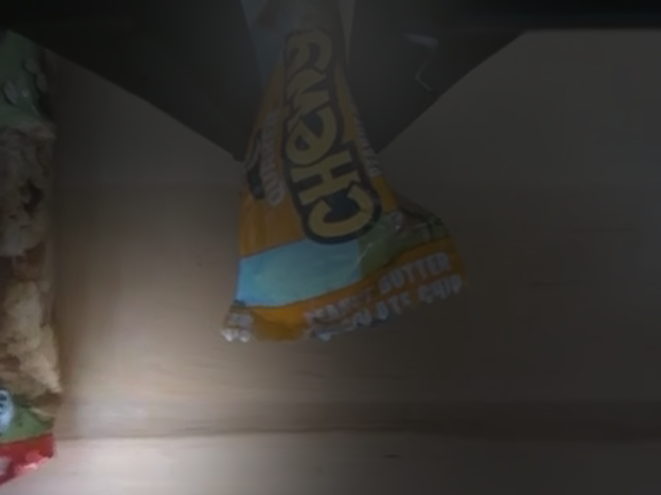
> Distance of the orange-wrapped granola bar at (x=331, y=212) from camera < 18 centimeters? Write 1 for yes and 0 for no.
1
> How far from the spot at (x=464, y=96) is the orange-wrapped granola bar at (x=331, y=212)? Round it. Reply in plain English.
Approximately 5 centimeters.
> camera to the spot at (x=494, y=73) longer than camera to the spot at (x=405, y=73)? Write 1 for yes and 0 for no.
1
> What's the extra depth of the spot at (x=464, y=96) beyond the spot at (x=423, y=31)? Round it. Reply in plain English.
Something like 6 centimeters.
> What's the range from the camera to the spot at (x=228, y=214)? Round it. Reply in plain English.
Around 11 centimeters.
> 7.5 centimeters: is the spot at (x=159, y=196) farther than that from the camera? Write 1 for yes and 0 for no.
1
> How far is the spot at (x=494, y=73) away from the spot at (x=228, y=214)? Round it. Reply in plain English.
~7 centimeters
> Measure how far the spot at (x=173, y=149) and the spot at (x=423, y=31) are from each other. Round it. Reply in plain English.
My estimate is 7 centimeters.
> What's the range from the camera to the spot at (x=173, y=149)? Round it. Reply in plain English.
Roughly 11 centimeters.
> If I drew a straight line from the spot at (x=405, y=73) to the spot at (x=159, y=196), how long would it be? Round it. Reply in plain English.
Somewhere around 6 centimeters.
